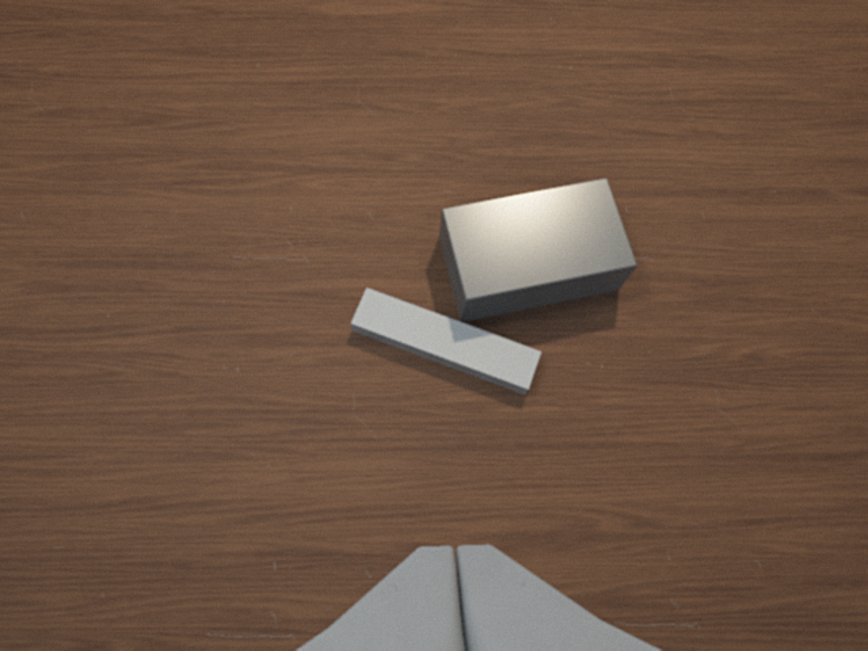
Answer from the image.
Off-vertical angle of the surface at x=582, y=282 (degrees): 1
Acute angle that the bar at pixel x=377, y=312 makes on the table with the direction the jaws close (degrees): 22
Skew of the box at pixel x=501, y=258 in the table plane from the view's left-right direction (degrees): 13
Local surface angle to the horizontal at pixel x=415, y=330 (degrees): 0
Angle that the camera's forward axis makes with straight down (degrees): 19
